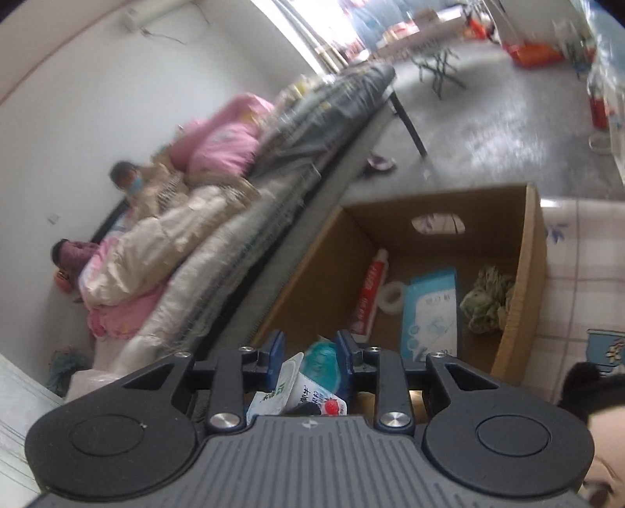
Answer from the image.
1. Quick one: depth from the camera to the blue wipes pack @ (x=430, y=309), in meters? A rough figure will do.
0.32 meters
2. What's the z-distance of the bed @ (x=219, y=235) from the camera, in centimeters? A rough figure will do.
67 centimeters
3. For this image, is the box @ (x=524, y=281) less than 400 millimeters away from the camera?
Yep
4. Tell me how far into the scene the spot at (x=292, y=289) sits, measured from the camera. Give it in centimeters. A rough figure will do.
38 centimeters
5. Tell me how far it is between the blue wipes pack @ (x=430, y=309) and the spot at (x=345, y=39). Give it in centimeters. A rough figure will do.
369 centimeters
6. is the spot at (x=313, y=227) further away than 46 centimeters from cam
Yep
